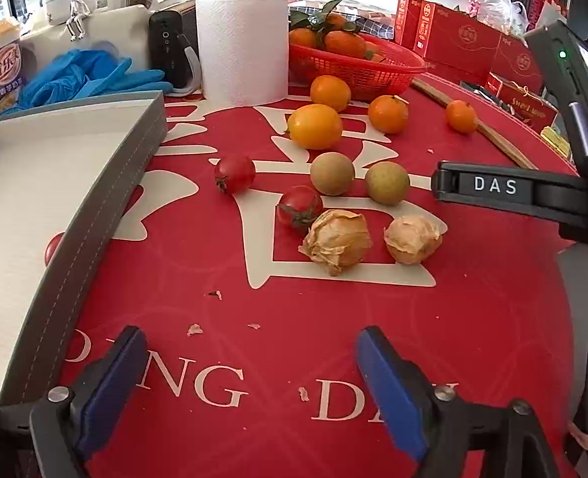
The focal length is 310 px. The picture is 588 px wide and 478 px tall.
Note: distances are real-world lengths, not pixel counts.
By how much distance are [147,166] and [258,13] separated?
14.7 cm

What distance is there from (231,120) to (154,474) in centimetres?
24.0

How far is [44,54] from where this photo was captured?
0.202 meters

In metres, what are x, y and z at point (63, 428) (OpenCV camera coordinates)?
(-0.053, 0.046, 0.046)

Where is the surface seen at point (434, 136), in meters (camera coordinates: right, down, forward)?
(0.137, -0.097, 0.258)

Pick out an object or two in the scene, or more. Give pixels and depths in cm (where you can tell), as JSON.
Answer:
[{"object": "grey tray", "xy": [95, 219], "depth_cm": 12.4}, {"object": "paper towel roll", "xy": [242, 50], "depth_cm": 21.1}, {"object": "cherry tomato", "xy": [52, 247]}]

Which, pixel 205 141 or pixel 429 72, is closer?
pixel 205 141

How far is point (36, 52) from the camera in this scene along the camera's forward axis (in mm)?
197

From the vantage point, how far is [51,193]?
0.157 metres

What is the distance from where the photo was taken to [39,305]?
8.0 cm

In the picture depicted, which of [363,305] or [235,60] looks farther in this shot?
[235,60]

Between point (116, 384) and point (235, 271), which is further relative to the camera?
point (235, 271)

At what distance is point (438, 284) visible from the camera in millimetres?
148

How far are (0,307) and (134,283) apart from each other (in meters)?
0.084

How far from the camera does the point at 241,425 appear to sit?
9.5 cm

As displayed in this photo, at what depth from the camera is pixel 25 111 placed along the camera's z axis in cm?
17.8

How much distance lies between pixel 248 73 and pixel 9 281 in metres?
0.233

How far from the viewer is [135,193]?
16.6cm
